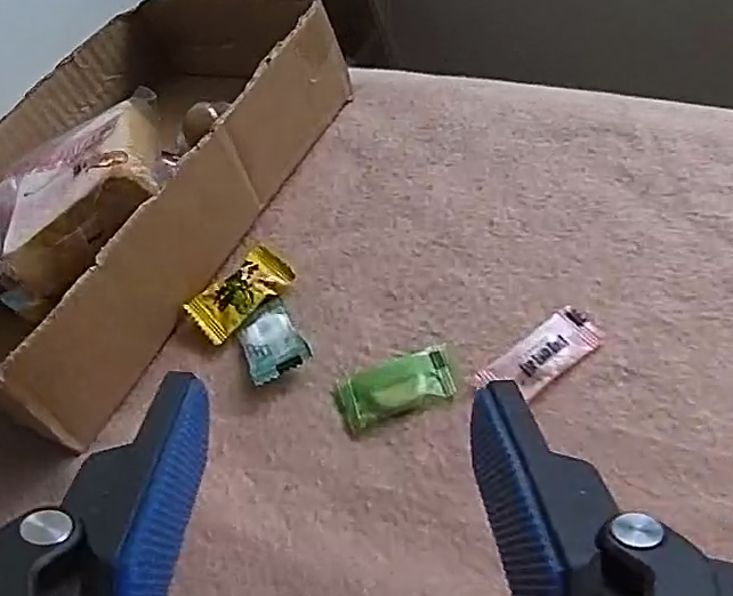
What distance is there between the spot at (443,544) and the spot at (230,395)? [cm] Tell me briefly.
Answer: They're about 11.2 centimeters apart.
Depth estimate for the spot at (133,139), please. [cm] Tell me briefly.
Answer: That's 32.2 centimeters.
Is the spot at (230,395) nearer than 10 centimeters to the camera or not? Answer yes or no.
Answer: No.
Kindly provide the distance between the spot at (674,512) and the spot at (133,139). [cm] Tell me briefly.
Answer: About 28.3 centimeters apart.
How far away does the spot at (259,394) sit from the point where this was shot? [cm] Tell me briefly.
Answer: The spot at (259,394) sits about 28.4 centimeters away.
Please identify which of the spot at (443,544) and the spot at (37,90) is nearest the camera. Tell me briefly.
Answer: The spot at (443,544) sits closer.
What's the range from the camera to the spot at (193,38)? [cm] Tell me briefly.
Answer: 43.0 centimeters.
